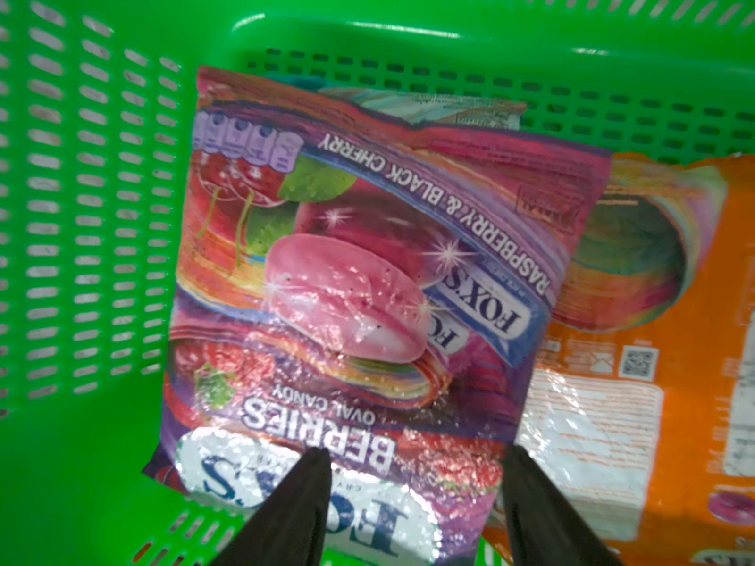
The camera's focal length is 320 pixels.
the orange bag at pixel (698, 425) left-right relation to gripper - right
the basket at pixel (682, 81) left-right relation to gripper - right
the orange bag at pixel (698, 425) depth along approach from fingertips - 2.0 cm
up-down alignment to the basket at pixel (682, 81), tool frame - up 9.8 cm
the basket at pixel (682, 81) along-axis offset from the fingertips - 8.1 cm
